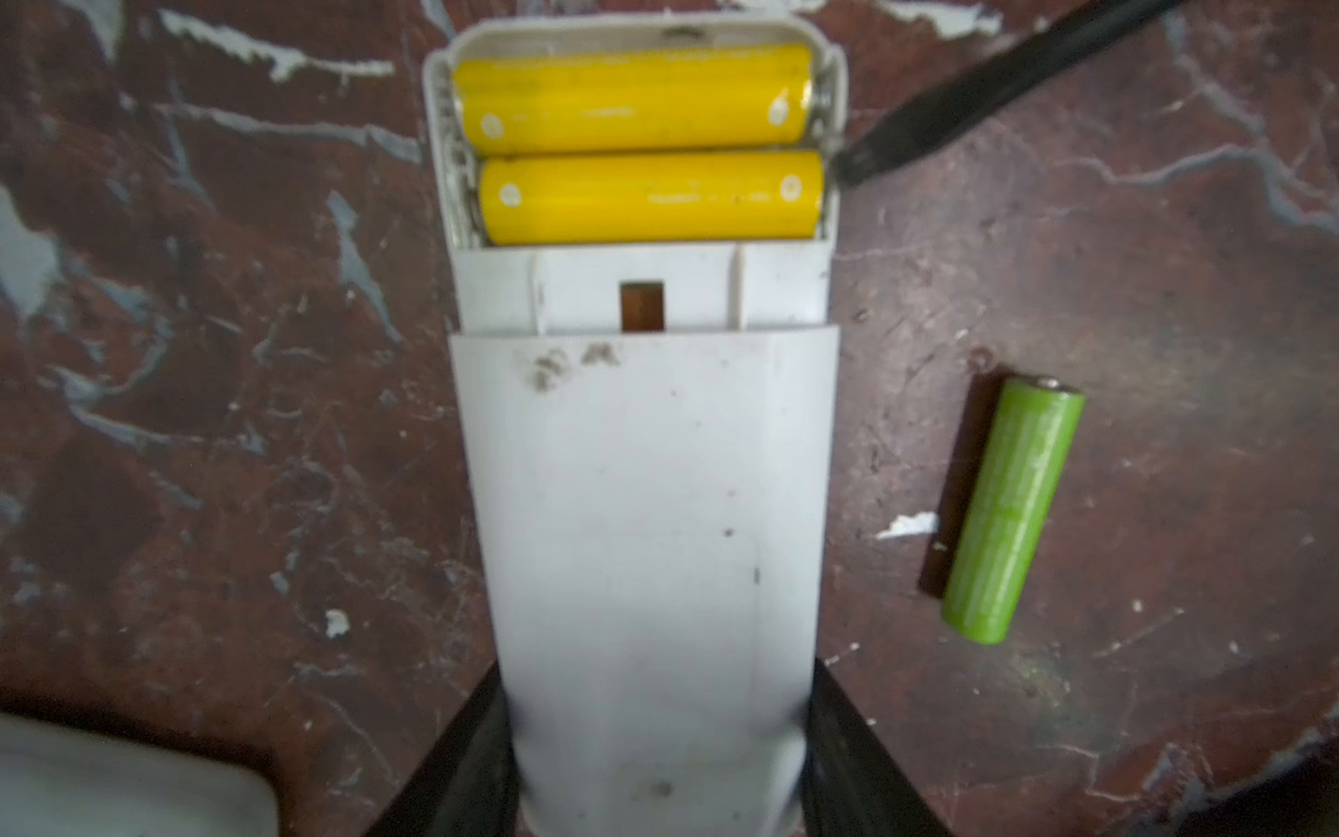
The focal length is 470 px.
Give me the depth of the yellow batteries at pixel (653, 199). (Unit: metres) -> 0.061
